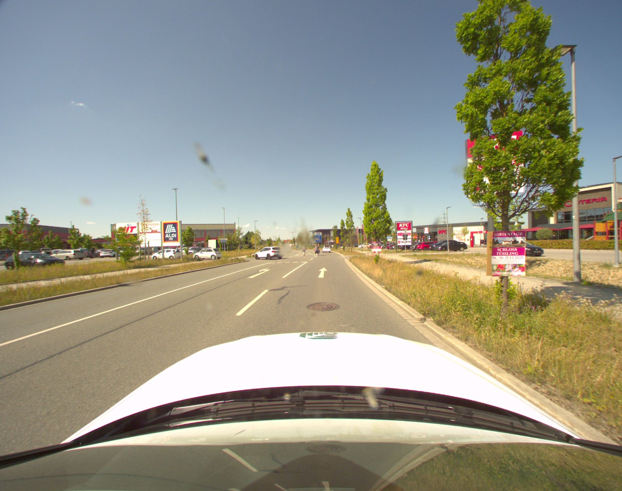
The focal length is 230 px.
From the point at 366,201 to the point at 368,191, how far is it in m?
0.63

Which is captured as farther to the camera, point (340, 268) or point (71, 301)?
point (340, 268)

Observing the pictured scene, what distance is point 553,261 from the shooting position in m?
16.3

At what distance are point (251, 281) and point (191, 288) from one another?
234 centimetres

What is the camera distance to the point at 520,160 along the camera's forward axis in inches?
156

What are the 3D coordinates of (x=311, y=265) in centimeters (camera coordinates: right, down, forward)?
(-30, 160, 1756)

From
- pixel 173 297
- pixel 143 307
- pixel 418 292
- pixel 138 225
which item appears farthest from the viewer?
pixel 138 225

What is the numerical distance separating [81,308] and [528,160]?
10.8 metres

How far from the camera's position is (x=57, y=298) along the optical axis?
802 centimetres

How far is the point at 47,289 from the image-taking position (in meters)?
8.32

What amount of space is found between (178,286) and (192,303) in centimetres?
426

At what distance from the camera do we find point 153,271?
1581 cm

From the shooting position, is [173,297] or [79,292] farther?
[79,292]

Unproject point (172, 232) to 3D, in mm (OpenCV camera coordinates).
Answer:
(-15947, -1279, 26045)

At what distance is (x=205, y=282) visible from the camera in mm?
10673

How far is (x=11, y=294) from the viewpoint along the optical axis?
803 cm

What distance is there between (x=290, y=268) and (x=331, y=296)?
354 inches

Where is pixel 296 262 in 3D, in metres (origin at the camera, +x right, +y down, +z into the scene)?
(-1.78, 1.66, 21.24)

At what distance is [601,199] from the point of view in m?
37.3

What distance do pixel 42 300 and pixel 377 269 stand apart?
39.0 ft

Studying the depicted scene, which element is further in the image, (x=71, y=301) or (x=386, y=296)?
(x=71, y=301)

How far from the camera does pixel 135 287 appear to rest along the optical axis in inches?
392

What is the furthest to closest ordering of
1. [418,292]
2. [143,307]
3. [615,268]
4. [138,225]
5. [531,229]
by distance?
1. [531,229]
2. [138,225]
3. [615,268]
4. [143,307]
5. [418,292]
